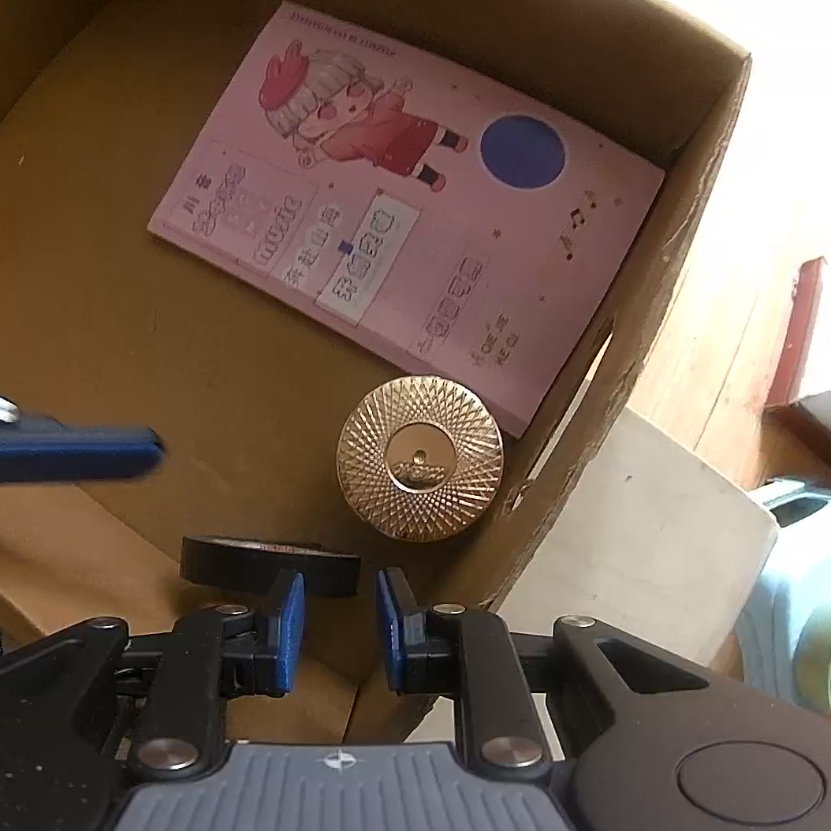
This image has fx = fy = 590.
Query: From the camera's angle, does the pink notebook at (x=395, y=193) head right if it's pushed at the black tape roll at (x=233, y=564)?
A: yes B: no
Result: B: no
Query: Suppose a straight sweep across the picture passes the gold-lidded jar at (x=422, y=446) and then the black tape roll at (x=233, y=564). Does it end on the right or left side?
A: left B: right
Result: A: left
